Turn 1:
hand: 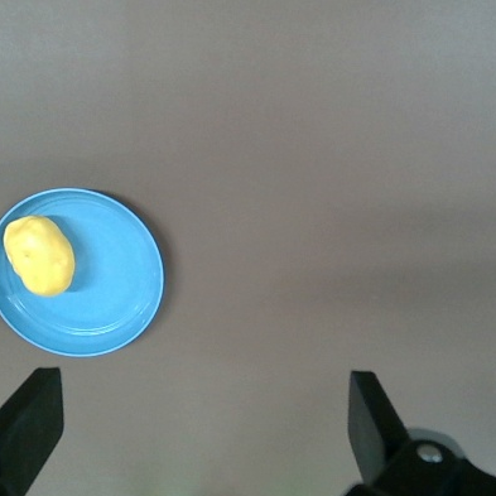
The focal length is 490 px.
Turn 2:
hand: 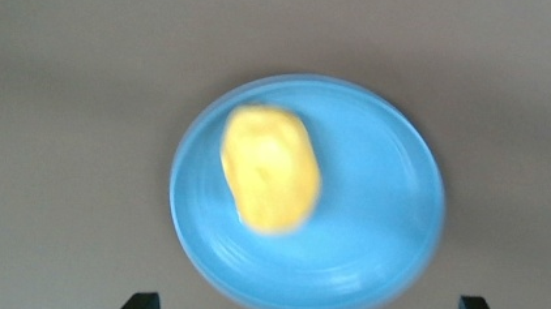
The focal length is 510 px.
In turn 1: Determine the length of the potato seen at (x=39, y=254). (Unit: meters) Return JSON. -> {"value_m": 0.090}
